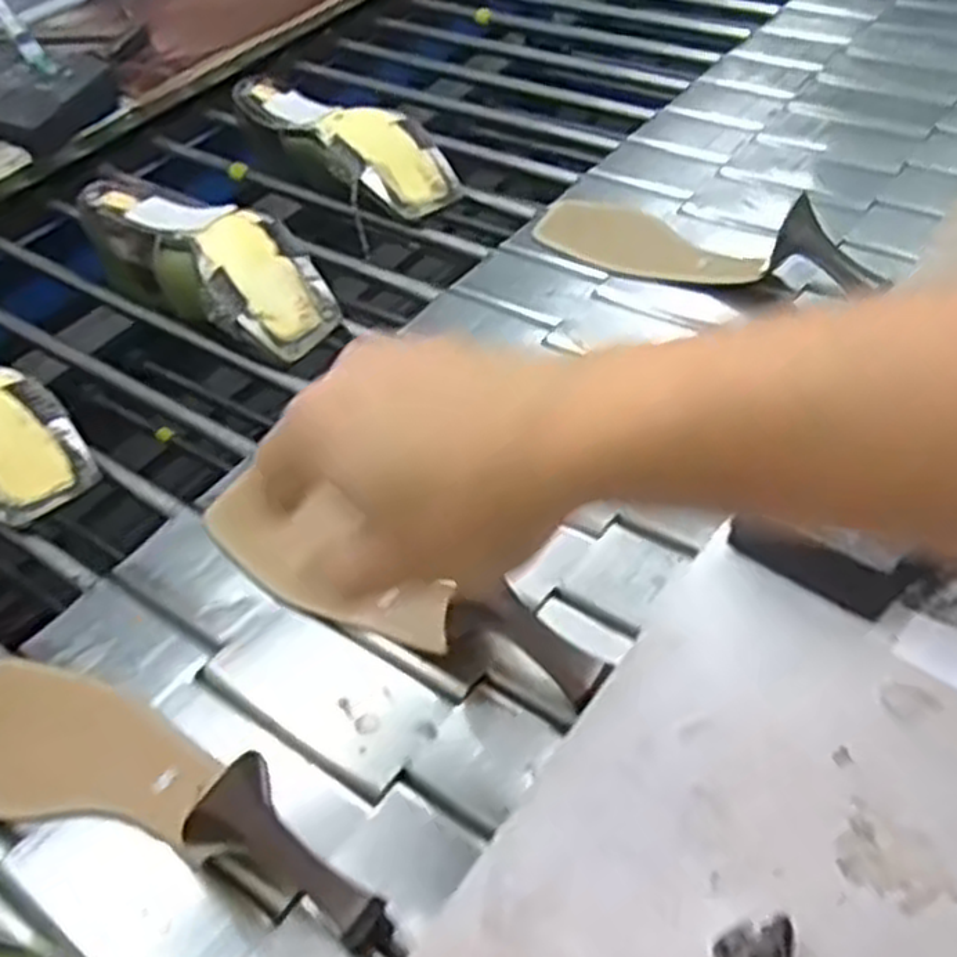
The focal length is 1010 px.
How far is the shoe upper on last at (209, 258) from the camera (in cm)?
74.1
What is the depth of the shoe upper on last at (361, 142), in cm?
84.8
